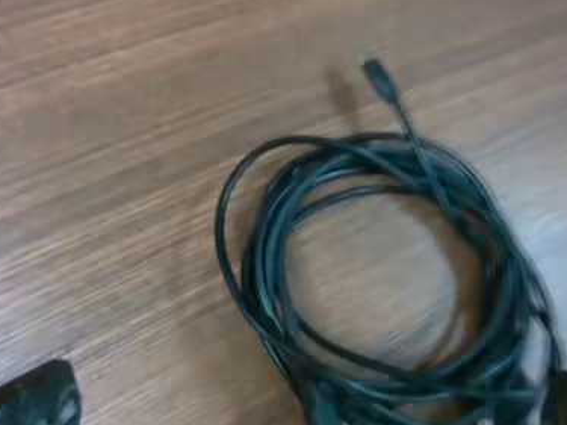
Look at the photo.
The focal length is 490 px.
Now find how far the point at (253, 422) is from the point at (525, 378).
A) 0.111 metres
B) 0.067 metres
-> A
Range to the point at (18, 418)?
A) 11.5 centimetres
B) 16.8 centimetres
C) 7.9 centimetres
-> C
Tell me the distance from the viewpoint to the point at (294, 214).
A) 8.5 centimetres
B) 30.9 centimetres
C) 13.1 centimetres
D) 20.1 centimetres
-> D
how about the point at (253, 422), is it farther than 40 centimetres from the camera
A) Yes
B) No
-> B
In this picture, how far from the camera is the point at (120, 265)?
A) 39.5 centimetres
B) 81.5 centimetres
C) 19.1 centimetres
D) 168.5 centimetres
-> C
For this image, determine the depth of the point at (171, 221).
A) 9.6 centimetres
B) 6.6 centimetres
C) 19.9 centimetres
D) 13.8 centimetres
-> C
